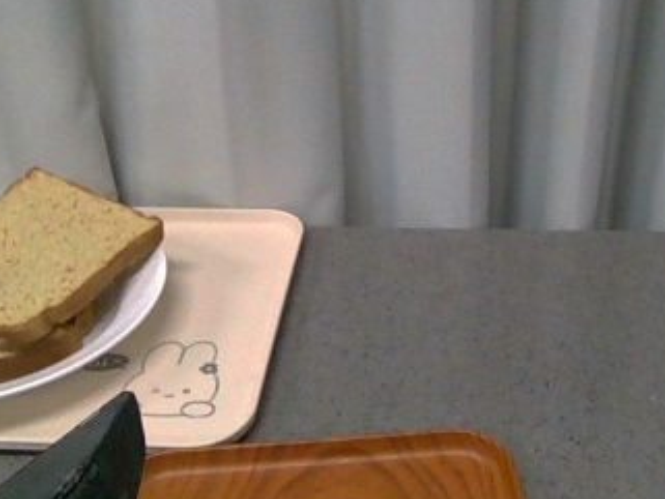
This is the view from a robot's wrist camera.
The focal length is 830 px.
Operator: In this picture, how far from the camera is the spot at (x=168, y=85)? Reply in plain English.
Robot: 0.648 m, roughly.
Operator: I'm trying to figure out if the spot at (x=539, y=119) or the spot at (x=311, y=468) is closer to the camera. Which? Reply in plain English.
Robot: That would be the spot at (x=311, y=468).
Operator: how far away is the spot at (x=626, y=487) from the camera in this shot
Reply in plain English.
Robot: 0.445 m.
